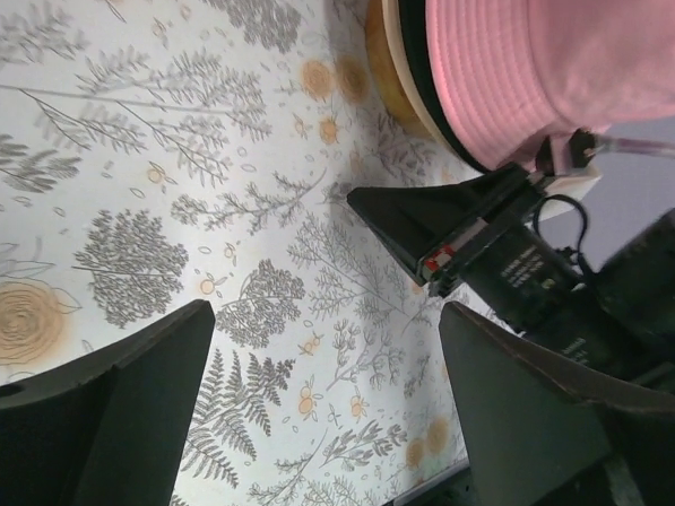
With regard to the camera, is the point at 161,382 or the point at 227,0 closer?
the point at 161,382

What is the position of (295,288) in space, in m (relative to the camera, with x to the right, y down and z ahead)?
(-0.030, 0.026, 0.319)

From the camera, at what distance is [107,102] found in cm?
23.1

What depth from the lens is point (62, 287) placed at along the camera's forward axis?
215mm

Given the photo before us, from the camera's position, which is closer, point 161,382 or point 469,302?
point 161,382

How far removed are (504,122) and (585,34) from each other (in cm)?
6.9

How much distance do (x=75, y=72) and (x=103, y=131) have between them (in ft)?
0.099

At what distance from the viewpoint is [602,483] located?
64mm

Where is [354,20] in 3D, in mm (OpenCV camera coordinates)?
(14, -194, 367)

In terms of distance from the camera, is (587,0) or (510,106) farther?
(510,106)

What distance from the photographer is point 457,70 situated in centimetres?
29.1

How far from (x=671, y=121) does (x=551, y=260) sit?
0.442m

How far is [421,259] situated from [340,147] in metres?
0.123

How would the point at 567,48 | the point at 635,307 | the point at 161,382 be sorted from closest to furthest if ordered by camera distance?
the point at 161,382 < the point at 635,307 < the point at 567,48

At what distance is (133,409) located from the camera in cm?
9.3

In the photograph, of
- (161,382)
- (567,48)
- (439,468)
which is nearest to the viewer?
(161,382)

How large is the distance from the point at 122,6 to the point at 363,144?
0.199 metres

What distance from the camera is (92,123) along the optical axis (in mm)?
225

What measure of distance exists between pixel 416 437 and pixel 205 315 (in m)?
0.343

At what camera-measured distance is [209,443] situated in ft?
0.883

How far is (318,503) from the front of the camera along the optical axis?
1.091ft

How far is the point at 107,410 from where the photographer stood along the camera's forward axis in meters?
0.083

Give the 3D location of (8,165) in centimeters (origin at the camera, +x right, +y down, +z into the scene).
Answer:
(-15.2, -4.0, 20.0)
